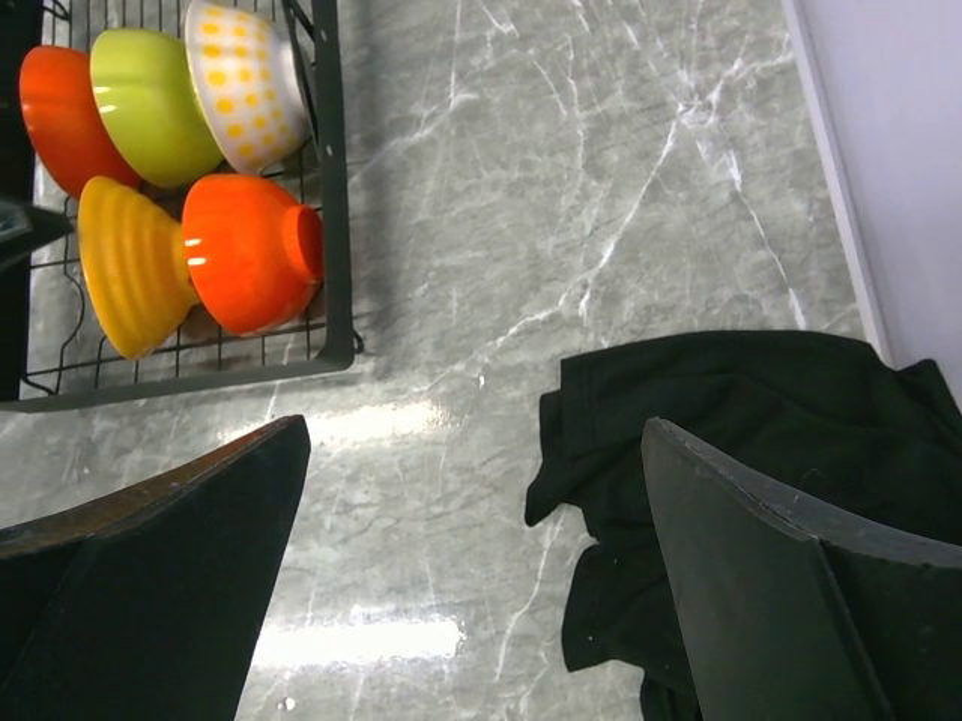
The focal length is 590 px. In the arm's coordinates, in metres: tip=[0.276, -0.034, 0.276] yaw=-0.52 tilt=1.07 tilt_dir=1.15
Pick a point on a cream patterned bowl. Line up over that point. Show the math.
Cream patterned bowl: at (242, 66)
Where the gripper would land: (557, 455)
Error right in the picture ≈ -0.191 m
Error up in the picture ≈ 0.245 m
Picture right, in the arm's axes = (cos(yaw), sin(yaw)) = (cos(-0.52), sin(-0.52)) = (0.868, -0.497)
Picture up, in the arm's axes = (-sin(yaw), cos(yaw)) = (0.497, 0.868)
Move = error right × picture right + error up × picture up = -0.191 × (0.868, -0.497) + 0.245 × (0.497, 0.868) = (-0.044, 0.308) m
Goal = tip + move = (0.276, -0.034) + (-0.044, 0.308) = (0.232, 0.274) m
Length of the move = √((-0.044)² + 0.308²) = 0.311 m
Already lined up (within 0.02 m)? 0.311 ≥ 0.02, so no
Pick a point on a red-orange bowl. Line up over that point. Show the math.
Red-orange bowl: at (75, 149)
Where the gripper would land: (557, 455)
Error right in the picture ≈ -0.328 m
Error up in the picture ≈ 0.210 m
Picture right, in the arm's axes = (cos(yaw), sin(yaw)) = (cos(-0.52), sin(-0.52)) = (0.868, -0.497)
Picture up, in the arm's axes = (-sin(yaw), cos(yaw)) = (0.497, 0.868)
Move = error right × picture right + error up × picture up = -0.328 × (0.868, -0.497) + 0.210 × (0.497, 0.868) = (-0.180, 0.345) m
Goal = tip + move = (0.276, -0.034) + (-0.180, 0.345) = (0.096, 0.311) m
Length of the move = √((-0.180)² + 0.345²) = 0.389 m
Already lined up (within 0.02 m)? 0.389 ≥ 0.02, so no
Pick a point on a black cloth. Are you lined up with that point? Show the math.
Black cloth: at (803, 406)
Where the gripper would land: (557, 455)
Error right in the picture ≈ 0.152 m
Error up in the picture ≈ 0.030 m
Picture right, in the arm's axes = (cos(yaw), sin(yaw)) = (cos(-0.52), sin(-0.52)) = (0.868, -0.497)
Picture up, in the arm's axes = (-sin(yaw), cos(yaw)) = (0.497, 0.868)
Move = error right × picture right + error up × picture up = 0.152 × (0.868, -0.497) + 0.030 × (0.497, 0.868) = (0.147, -0.050) m
Goal = tip + move = (0.276, -0.034) + (0.147, -0.050) = (0.423, -0.084) m
Length of the move = √(0.147² + (-0.050)²) = 0.155 m
Lined up (within 0.02 m)? 0.155 ≥ 0.02, so no
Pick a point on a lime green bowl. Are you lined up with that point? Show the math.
Lime green bowl: at (145, 96)
Where the gripper would land: (557, 455)
Error right in the picture ≈ -0.266 m
Error up in the picture ≈ 0.236 m
Picture right, in the arm's axes = (cos(yaw), sin(yaw)) = (cos(-0.52), sin(-0.52)) = (0.868, -0.497)
Picture up, in the arm's axes = (-sin(yaw), cos(yaw)) = (0.497, 0.868)
Move = error right × picture right + error up × picture up = -0.266 × (0.868, -0.497) + 0.236 × (0.497, 0.868) = (-0.114, 0.337) m
Goal = tip + move = (0.276, -0.034) + (-0.114, 0.337) = (0.162, 0.303) m
Length of the move = √((-0.114)² + 0.337²) = 0.356 m
Lined up (within 0.02 m)? 0.356 ≥ 0.02, so no
